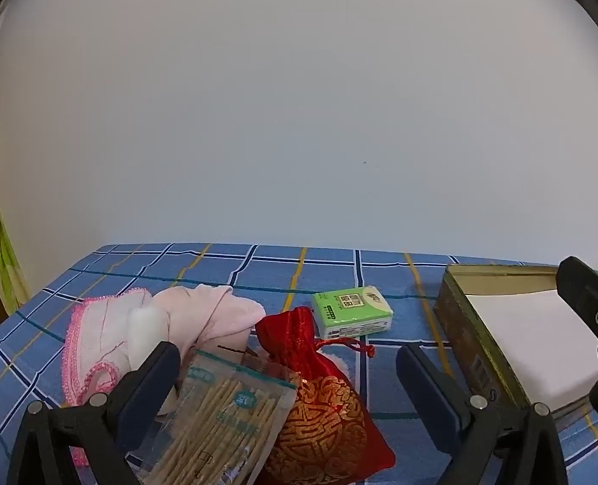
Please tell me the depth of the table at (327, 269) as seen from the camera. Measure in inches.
14.7 inches
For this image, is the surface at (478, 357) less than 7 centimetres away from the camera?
no
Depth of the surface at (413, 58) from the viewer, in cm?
28.2 centimetres
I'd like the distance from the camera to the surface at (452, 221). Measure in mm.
369 millimetres
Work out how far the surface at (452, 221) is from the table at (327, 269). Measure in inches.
8.6 inches
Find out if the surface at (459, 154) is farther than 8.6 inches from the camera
yes
